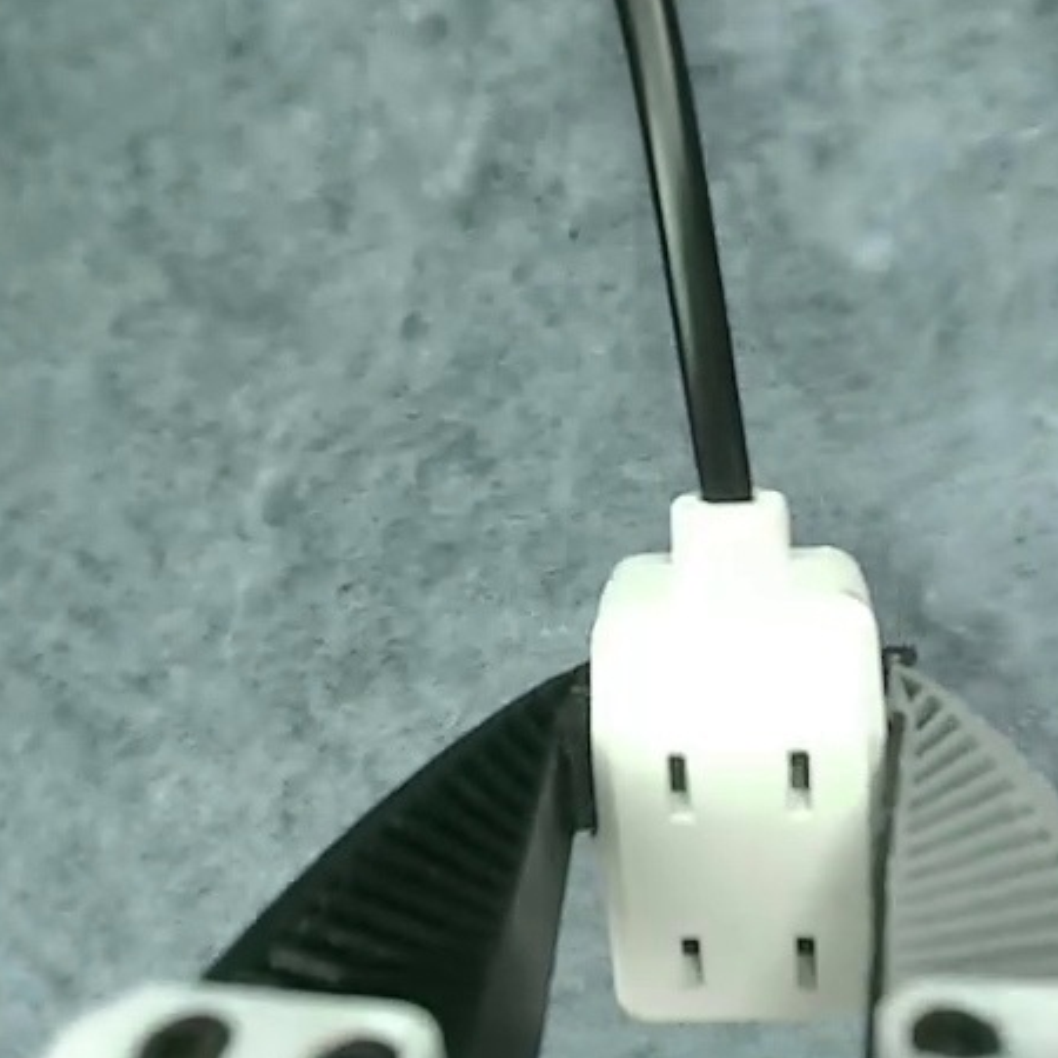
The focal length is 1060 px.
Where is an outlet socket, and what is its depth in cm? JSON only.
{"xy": [739, 802], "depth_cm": 10.9}
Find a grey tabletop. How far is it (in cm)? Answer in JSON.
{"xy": [203, 332], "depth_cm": 12.2}
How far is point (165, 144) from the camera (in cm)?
11.2
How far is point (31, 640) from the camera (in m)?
0.144
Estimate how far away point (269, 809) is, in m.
0.157
